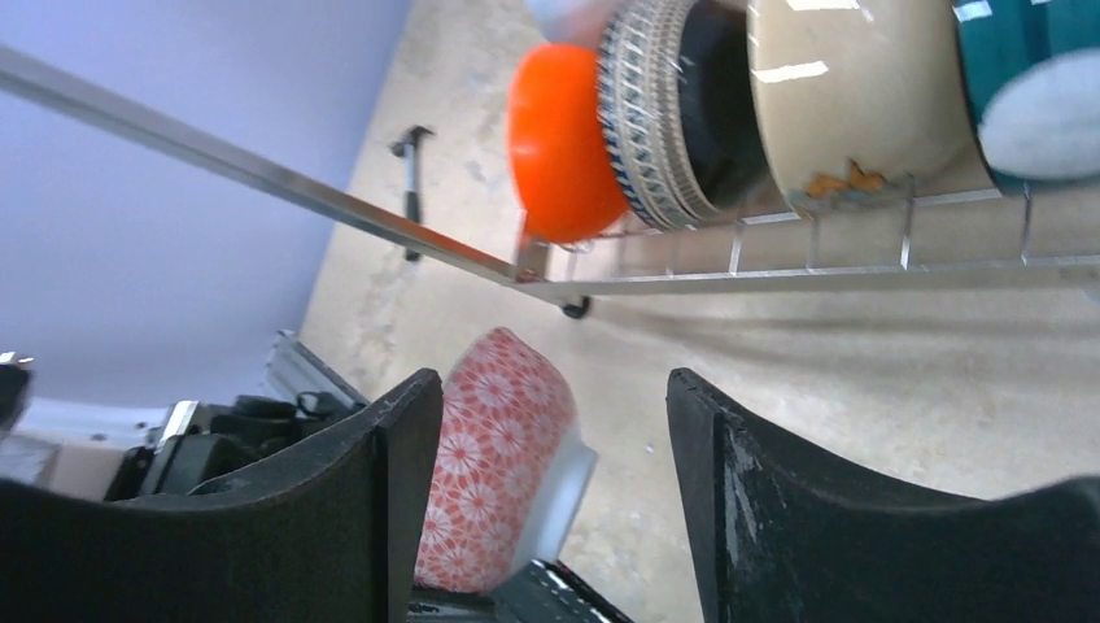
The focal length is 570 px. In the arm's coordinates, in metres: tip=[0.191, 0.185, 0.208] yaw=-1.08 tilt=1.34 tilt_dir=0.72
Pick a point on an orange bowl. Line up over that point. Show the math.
Orange bowl: at (567, 187)
Going straight down, the gripper lands at: (829, 447)
Error right in the image ~ -0.066 m
Error up in the image ~ 0.124 m
Image right, in the arm's axes = (cos(yaw), sin(yaw)) = (cos(-1.08), sin(-1.08)) = (0.471, -0.882)
Image up, in the arm's axes = (-sin(yaw), cos(yaw)) = (0.882, 0.471)
Move = error right * image right + error up * image up = -0.066 * (0.471, -0.882) + 0.124 * (0.882, 0.471) = (0.078, 0.117) m
Target = tip + move = (0.191, 0.185) + (0.078, 0.117) = (0.269, 0.302) m
Length of the move = sqrt(0.078**2 + 0.117**2) = 0.141 m
Lined up before moving (within 0.02 m)? 0.141 >= 0.02, so no
